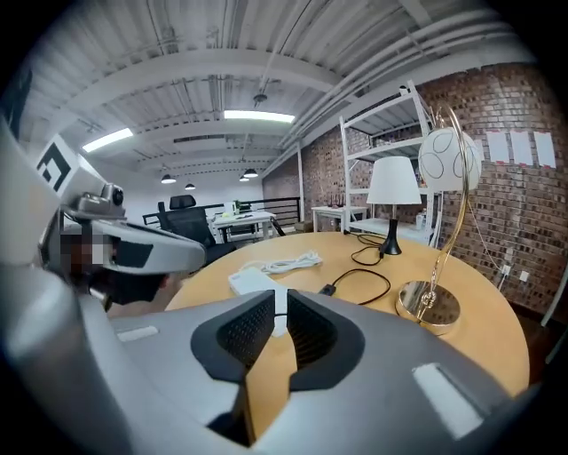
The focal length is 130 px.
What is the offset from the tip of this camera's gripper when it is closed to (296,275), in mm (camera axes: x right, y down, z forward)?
(46, 100, 281)

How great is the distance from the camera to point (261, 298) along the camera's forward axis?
94 millimetres

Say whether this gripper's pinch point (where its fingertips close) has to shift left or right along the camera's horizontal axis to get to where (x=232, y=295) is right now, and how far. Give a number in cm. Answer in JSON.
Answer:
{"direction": "left", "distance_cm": 12.5}

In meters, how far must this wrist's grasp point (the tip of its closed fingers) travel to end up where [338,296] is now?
0.249

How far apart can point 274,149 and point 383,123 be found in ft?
12.809

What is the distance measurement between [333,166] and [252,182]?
3.771m

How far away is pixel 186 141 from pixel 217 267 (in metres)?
3.821

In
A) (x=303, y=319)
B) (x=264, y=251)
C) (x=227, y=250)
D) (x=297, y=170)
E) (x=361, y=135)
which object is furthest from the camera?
(x=297, y=170)

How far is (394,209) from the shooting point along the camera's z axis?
1.420 feet

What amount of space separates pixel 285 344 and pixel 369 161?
208.2 centimetres

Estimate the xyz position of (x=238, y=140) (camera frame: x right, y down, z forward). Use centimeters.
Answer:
(-132.8, -243.5, 341.8)

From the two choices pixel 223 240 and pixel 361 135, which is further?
pixel 361 135

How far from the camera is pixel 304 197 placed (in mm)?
3771

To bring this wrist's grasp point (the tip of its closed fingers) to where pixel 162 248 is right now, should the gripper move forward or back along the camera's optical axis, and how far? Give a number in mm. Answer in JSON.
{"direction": "back", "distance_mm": 23}

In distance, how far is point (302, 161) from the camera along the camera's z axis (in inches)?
140.78

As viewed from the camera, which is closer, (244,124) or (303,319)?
(303,319)

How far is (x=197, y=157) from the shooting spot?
3.666m

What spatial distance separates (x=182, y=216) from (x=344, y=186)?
2.673 meters

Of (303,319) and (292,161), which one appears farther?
(292,161)

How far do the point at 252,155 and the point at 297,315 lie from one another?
197.73 inches

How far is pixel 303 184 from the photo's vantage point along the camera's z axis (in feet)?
12.146

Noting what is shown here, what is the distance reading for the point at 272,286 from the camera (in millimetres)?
302

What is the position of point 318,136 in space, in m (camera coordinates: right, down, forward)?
(0.813, -2.079, 2.776)

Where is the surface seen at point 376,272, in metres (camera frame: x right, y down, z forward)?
(0.282, 0.146, 0.345)

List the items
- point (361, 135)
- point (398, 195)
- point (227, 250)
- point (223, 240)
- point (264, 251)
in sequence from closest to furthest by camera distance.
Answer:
point (398, 195) < point (264, 251) < point (227, 250) < point (223, 240) < point (361, 135)

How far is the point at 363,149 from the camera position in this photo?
6.066ft

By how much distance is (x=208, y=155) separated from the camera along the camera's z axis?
12.285ft
